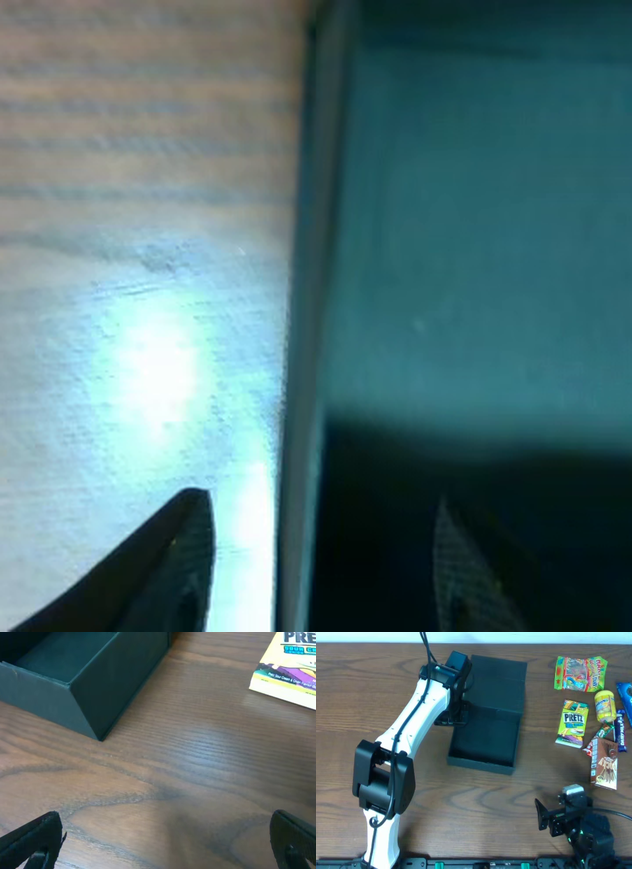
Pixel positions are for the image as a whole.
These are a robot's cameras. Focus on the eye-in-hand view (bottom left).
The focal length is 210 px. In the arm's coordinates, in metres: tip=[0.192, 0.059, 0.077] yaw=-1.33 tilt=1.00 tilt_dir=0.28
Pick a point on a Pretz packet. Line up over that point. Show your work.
Pretz packet: pixel (302, 661)
Spot straight below the gripper: (169, 852)
Gap right in the image ≈ 0.149 m
Gap up in the image ≈ 0.187 m
Image right, in the arm's axes = (cos(yaw), sin(yaw)) = (cos(-1.33), sin(-1.33)) = (0.238, -0.971)
Image up, in the arm's axes = (-sin(yaw), cos(yaw)) = (0.971, 0.238)
Move = gap right × image right + gap up × image up = 0.149 × (0.238, -0.971) + 0.187 × (0.971, 0.238) = (0.217, -0.100) m
Target = tip + move = (0.192, 0.059) + (0.217, -0.100) = (0.409, -0.041) m
Length of the move = √(0.217² + (-0.100)²) = 0.239 m
Lined up before moving (within 0.02 m)? 0.239 ≥ 0.02, so no
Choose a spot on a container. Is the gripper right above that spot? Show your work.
Container: pixel (86, 677)
Spot straight below the gripper: (169, 852)
Gap right in the image ≈ -0.064 m
Gap up in the image ≈ 0.120 m
Image right, in the arm's axes = (cos(yaw), sin(yaw)) = (cos(-1.33), sin(-1.33)) = (0.238, -0.971)
Image up, in the arm's axes = (-sin(yaw), cos(yaw)) = (0.971, 0.238)
Move = gap right × image right + gap up × image up = -0.064 × (0.238, -0.971) + 0.120 × (0.971, 0.238) = (0.101, 0.091) m
Target = tip + move = (0.192, 0.059) + (0.101, 0.091) = (0.293, 0.150) m
Length of the move = √(0.101² + 0.091²) = 0.136 m
Lined up (within 0.02 m)? 0.136 ≥ 0.02, so no
